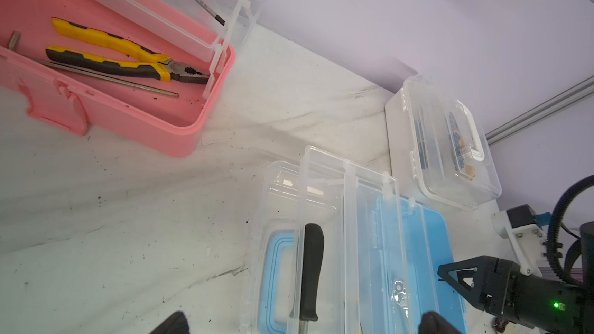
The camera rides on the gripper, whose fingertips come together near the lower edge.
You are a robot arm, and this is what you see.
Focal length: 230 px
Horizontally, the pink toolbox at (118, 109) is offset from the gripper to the left.
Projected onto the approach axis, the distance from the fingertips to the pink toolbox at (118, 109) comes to 17.8 cm.
